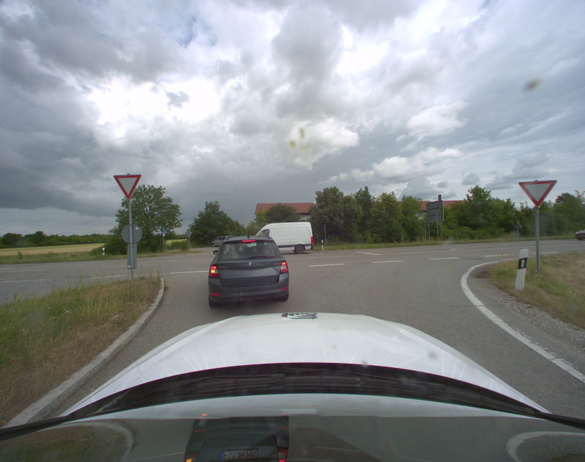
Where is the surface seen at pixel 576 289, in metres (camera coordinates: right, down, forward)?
(6.68, 1.41, 5.21)

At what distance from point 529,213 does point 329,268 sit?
141ft

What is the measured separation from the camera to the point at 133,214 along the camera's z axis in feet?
87.7

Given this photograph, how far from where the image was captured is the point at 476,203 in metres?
33.2

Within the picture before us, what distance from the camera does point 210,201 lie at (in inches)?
1717

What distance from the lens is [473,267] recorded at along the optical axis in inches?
318

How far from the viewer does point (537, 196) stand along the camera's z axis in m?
6.30

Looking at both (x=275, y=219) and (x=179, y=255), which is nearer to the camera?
(x=179, y=255)

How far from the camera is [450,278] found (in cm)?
661

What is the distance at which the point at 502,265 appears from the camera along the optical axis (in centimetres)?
678

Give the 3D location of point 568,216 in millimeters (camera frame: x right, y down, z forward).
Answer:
(43369, -2009, 34862)

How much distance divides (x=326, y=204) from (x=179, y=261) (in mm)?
20447

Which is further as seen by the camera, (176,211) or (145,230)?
(176,211)

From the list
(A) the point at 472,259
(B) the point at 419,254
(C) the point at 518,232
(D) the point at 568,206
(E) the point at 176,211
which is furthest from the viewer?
(D) the point at 568,206

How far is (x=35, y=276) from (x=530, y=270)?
18.8m

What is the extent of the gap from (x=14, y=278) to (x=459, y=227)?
147 feet

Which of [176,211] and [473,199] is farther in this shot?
[473,199]

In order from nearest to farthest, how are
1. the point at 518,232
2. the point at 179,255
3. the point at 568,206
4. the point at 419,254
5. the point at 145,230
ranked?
the point at 419,254
the point at 179,255
the point at 145,230
the point at 518,232
the point at 568,206

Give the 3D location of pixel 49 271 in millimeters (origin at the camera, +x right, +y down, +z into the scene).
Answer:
(-12995, 2191, 11495)

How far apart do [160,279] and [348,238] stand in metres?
31.0

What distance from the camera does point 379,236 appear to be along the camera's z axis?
100 feet

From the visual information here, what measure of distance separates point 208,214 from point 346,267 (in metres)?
38.3

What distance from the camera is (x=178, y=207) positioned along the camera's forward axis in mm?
30154
